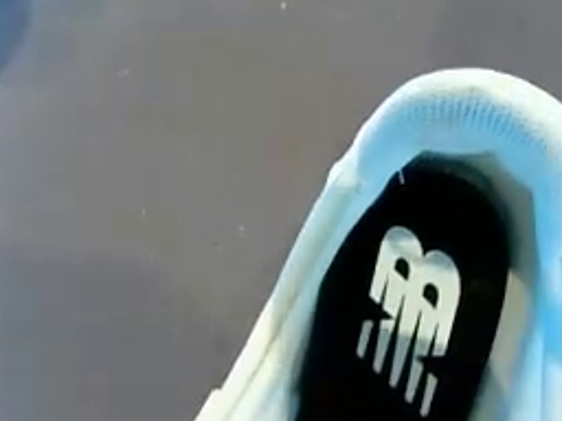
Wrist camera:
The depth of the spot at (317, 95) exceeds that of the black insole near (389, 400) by 6 cm.
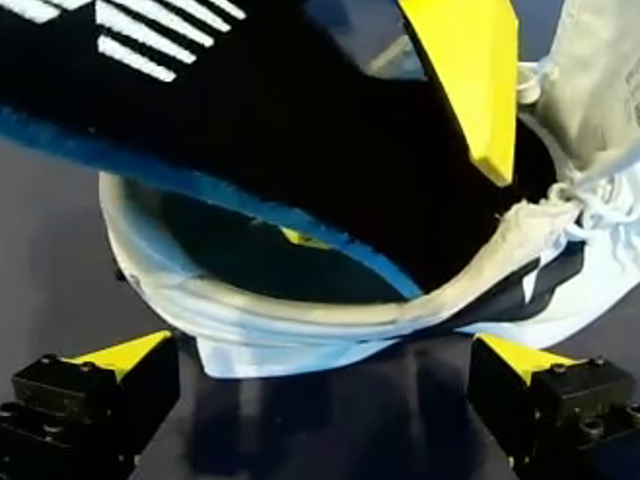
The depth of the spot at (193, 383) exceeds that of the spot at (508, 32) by 12 cm.
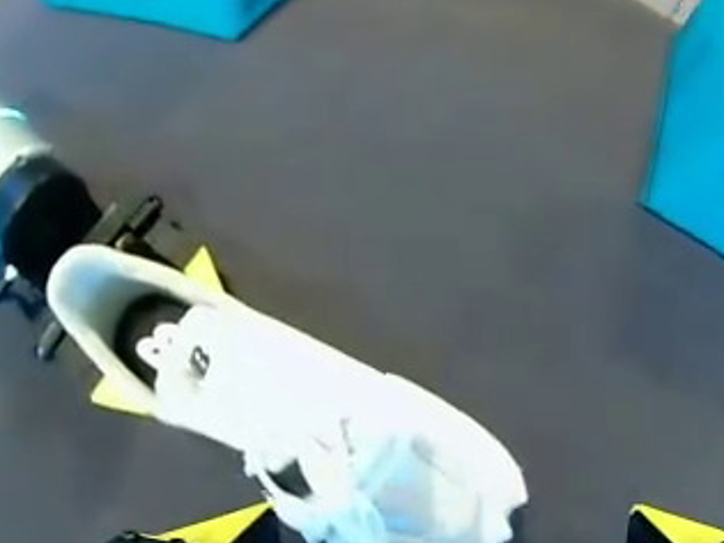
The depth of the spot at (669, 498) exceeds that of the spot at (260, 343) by 5 cm.
